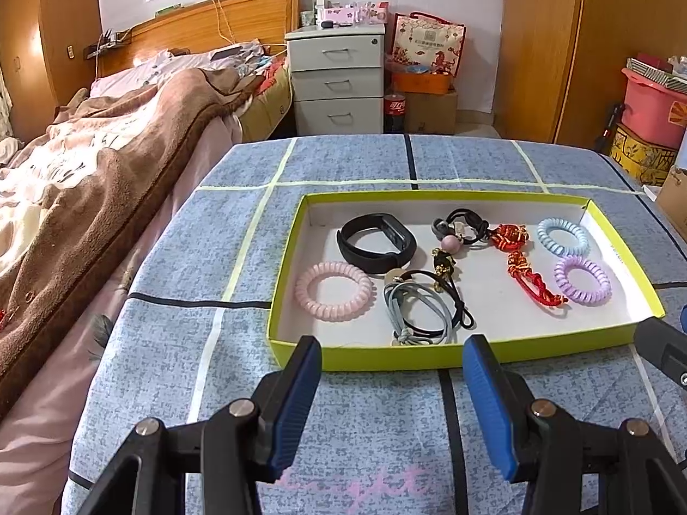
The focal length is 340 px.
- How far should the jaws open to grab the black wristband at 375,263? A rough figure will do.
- roughly 6 cm
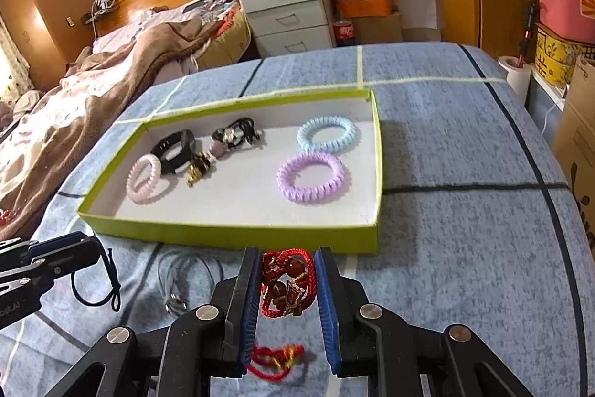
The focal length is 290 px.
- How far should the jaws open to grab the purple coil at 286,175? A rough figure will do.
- roughly 5 cm
